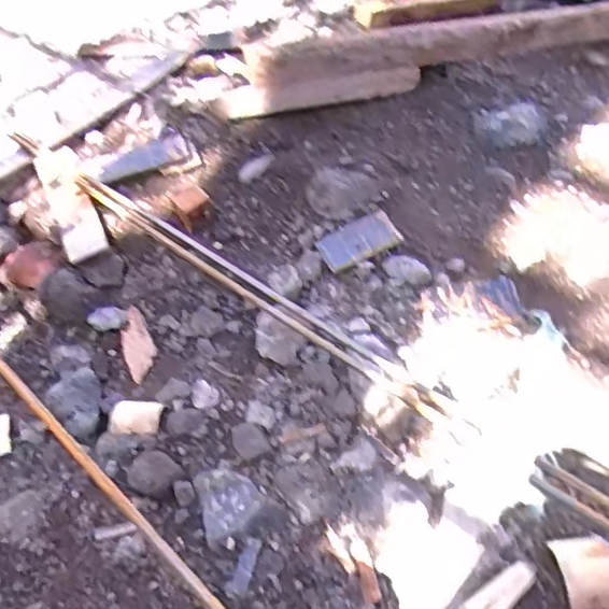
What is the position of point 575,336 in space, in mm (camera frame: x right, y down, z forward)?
(339, 40, 789)

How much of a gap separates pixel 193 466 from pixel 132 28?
994 mm

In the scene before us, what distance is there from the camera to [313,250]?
87.6 cm

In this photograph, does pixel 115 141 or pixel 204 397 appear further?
pixel 115 141

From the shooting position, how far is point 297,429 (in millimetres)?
722

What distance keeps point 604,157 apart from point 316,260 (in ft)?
1.59

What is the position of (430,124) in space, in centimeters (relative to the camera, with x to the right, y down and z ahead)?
(20.5, -29.3, 102.3)

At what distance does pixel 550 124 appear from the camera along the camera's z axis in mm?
1005

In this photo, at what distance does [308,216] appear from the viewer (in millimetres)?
919

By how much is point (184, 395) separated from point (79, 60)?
30.85 inches

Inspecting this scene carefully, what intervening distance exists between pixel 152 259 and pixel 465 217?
0.45 meters

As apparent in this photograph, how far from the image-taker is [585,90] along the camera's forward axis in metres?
1.08

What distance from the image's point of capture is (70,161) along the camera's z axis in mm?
1001

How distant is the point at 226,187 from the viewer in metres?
0.97

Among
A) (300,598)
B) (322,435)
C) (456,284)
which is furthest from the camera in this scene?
(456,284)

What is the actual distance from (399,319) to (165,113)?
560 mm

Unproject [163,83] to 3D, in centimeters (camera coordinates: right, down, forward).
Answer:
(-25.6, -40.0, 114.0)

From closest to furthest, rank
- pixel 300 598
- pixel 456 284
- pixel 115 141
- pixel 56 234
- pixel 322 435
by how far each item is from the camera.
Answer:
1. pixel 300 598
2. pixel 322 435
3. pixel 456 284
4. pixel 56 234
5. pixel 115 141

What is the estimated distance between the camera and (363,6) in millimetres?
1224

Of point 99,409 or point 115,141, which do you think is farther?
point 115,141

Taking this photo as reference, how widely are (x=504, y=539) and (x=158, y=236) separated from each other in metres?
0.60

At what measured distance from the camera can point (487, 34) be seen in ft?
3.54

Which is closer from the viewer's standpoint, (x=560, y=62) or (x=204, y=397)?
(x=204, y=397)
